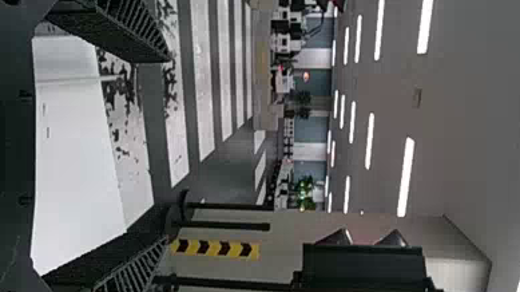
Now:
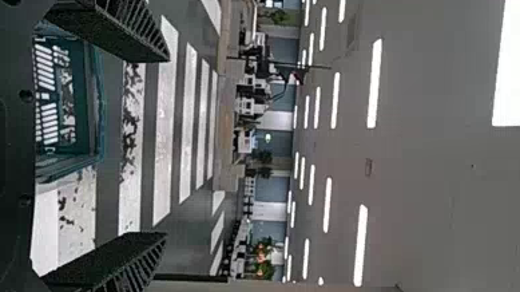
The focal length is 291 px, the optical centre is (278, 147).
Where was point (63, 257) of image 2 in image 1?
[124, 184]
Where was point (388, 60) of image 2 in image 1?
out of view
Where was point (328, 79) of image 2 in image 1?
[371, 4]
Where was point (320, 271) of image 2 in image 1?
[361, 205]
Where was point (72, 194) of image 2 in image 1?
[124, 127]
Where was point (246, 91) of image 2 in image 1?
[281, 27]
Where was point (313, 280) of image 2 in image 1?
[356, 212]
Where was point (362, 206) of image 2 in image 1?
[409, 140]
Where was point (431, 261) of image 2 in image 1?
[486, 190]
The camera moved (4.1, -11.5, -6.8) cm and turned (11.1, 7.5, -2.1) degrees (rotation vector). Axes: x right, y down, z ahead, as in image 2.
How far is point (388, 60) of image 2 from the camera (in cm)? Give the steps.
Same point in image 1: out of view, so can't triangulate
Depth ~ 385.3 cm
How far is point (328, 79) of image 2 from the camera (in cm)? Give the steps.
Same point in image 1: (371, 4)
Lens distortion: small
Corrected for the turn = (371, 4) rotated by (-11.1, -7.5, 2.1) degrees = (329, 74)
Parallax in y = 74 - 79 = -5 px, too small to triangulate
Depth ~ 748.3 cm
